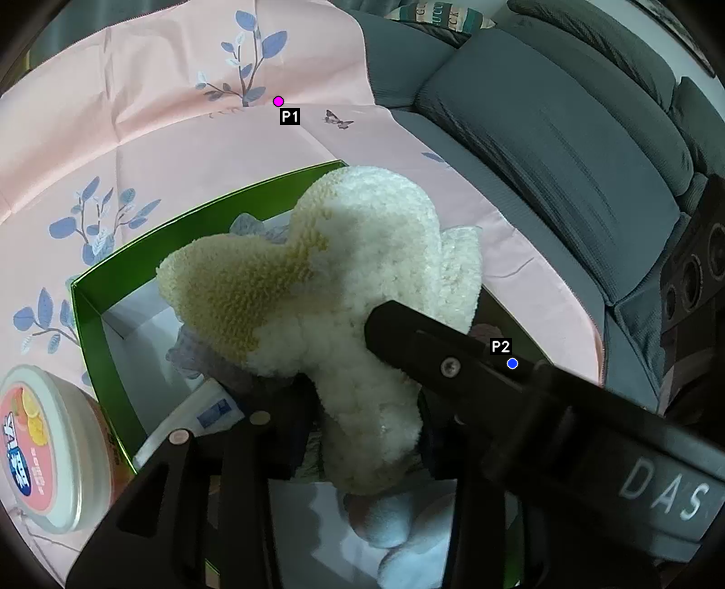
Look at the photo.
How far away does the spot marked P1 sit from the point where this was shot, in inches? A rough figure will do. 15 inches
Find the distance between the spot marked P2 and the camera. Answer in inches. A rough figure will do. 2 inches
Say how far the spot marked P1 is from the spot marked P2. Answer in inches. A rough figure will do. 20 inches
